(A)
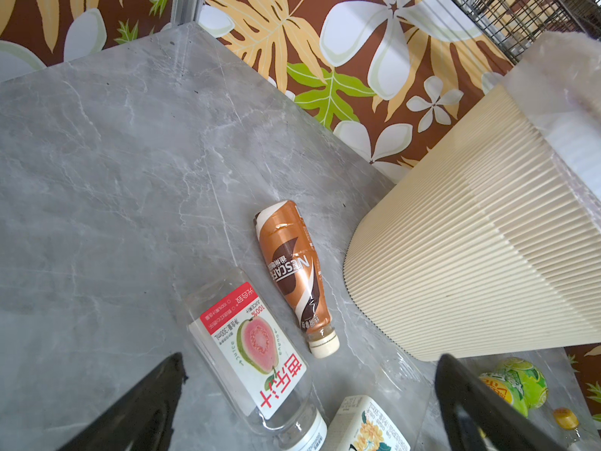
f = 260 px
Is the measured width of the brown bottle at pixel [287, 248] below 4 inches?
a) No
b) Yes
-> b) Yes
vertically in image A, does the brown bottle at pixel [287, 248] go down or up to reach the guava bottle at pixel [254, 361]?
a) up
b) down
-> b) down
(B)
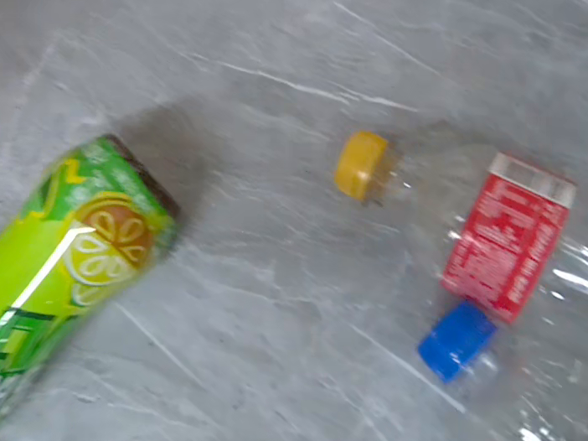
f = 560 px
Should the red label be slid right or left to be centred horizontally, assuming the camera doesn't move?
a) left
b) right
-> a) left
